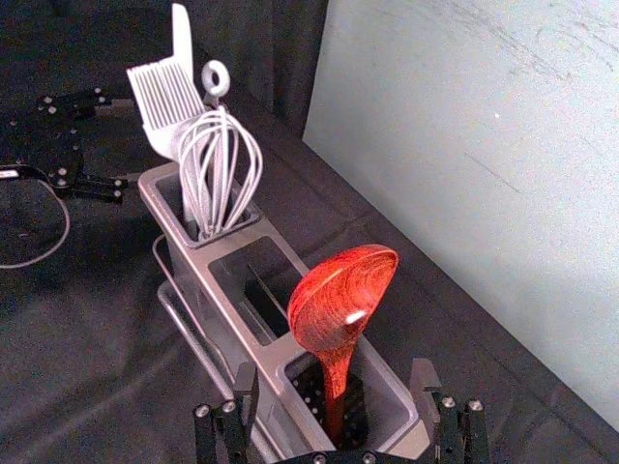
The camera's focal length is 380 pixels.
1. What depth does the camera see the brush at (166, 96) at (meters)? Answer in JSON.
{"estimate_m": 0.203}
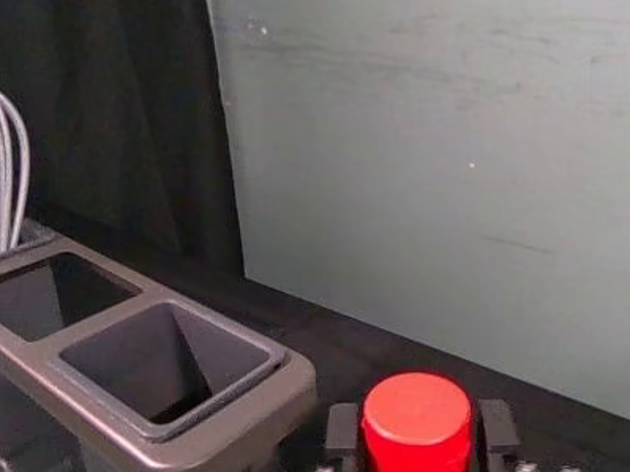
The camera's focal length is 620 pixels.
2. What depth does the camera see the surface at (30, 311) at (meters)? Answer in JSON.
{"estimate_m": 0.290}
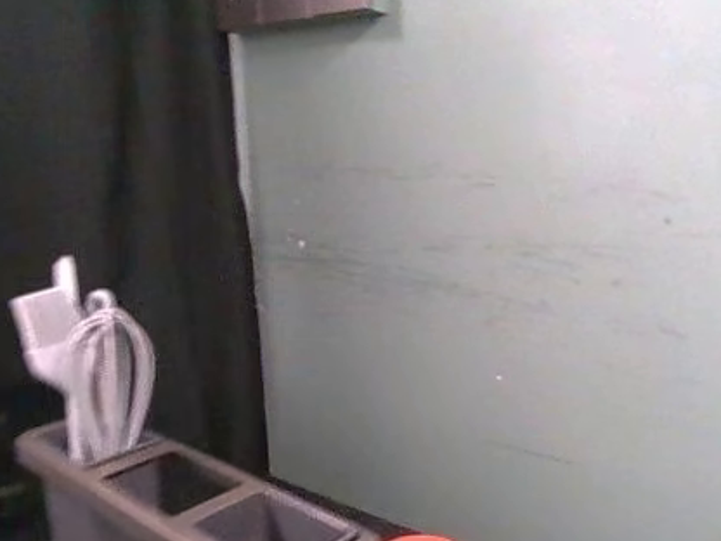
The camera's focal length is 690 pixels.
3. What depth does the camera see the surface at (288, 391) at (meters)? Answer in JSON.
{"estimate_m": 1.082}
